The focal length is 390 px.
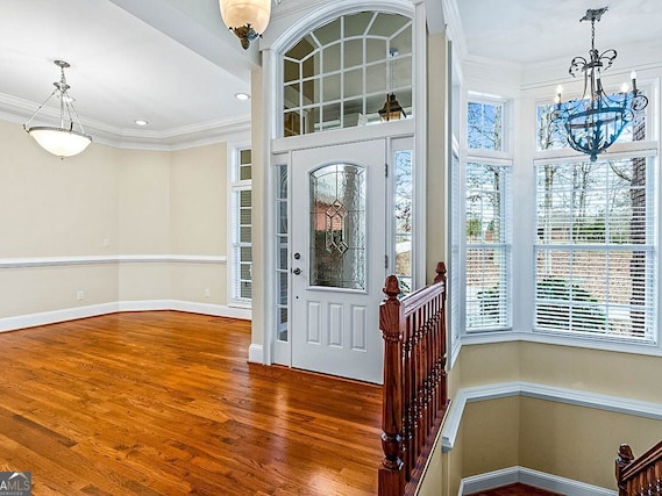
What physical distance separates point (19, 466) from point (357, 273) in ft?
7.87

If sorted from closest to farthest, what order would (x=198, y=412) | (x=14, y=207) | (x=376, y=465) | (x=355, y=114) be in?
(x=376, y=465) < (x=198, y=412) < (x=355, y=114) < (x=14, y=207)

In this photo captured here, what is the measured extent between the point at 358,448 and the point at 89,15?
3705mm

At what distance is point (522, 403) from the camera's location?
3931 mm

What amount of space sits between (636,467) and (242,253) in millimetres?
4892

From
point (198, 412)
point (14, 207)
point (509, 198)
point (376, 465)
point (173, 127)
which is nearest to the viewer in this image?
point (376, 465)

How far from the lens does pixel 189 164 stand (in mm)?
6251

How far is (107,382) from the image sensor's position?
3.18 m

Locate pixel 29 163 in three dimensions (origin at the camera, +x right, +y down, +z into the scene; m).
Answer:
(-3.93, -1.11, 5.10)

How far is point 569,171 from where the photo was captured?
383 cm

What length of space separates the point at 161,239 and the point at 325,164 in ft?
13.5

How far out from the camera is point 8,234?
16.2 feet

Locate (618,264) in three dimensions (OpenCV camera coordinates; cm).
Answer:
(269, 15, 367)

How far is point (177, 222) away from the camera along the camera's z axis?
636 cm

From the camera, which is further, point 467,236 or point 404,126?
point 467,236

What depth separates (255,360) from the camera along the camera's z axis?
3.71 meters

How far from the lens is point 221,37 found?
10.4 feet

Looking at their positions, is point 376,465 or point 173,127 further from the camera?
point 173,127

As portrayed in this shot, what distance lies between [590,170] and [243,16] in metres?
3.52

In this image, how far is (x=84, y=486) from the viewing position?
6.09ft

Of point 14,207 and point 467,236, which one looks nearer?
point 467,236

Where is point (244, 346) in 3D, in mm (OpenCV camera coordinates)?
(-944, 1085, 4292)

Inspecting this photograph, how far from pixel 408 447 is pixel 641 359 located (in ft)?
9.73
